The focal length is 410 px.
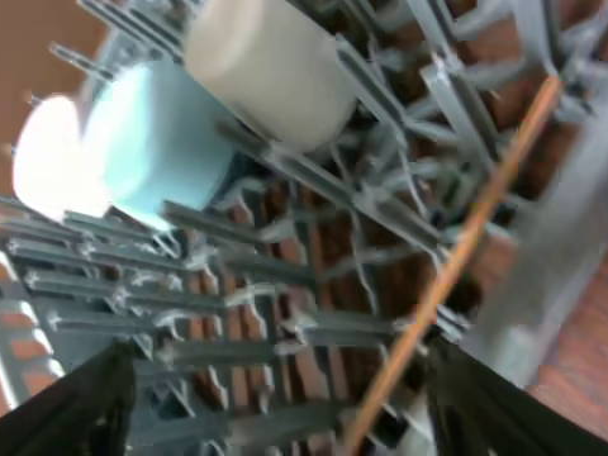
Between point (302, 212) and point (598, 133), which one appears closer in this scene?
point (598, 133)

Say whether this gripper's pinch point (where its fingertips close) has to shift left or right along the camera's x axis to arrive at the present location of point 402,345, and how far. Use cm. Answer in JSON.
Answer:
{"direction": "right", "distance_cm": 5.4}

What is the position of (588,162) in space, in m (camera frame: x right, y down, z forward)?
(0.093, -0.021, 0.141)

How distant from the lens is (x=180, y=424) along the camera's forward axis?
0.23 metres

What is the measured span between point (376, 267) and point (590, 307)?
0.310 feet

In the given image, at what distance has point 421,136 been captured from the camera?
232mm

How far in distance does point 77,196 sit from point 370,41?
24.3cm

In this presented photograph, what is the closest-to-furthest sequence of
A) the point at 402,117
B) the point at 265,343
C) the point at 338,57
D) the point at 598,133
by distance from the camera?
the point at 598,133 → the point at 338,57 → the point at 402,117 → the point at 265,343

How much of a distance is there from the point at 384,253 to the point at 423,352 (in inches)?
2.09

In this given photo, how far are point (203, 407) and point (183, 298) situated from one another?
0.08 m

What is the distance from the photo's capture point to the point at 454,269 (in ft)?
0.64

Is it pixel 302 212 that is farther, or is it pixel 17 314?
pixel 17 314

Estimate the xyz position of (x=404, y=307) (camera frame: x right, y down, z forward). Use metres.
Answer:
(0.053, 0.042, 0.223)

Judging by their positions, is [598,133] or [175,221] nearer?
[598,133]

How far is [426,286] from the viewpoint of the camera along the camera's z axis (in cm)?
22.0

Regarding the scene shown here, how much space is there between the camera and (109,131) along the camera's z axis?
0.26 m

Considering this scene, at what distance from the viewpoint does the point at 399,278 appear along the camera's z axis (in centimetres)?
22.7

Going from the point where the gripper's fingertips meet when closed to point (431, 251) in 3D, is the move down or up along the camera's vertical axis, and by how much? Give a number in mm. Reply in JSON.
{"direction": "up", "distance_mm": 24}

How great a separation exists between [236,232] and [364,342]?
106mm

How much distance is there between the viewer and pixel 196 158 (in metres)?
0.24

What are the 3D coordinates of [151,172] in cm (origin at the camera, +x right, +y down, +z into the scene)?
(-8.9, -3.2, 23.2)

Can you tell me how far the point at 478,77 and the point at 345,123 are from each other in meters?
0.07

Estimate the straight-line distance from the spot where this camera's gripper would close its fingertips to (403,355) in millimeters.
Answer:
120

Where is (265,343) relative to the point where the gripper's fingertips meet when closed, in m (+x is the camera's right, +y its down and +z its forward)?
(-0.016, 0.036, 0.154)

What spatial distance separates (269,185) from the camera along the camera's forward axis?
0.28 meters

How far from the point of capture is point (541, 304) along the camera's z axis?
0.15 m

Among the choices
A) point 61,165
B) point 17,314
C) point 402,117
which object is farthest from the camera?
point 17,314
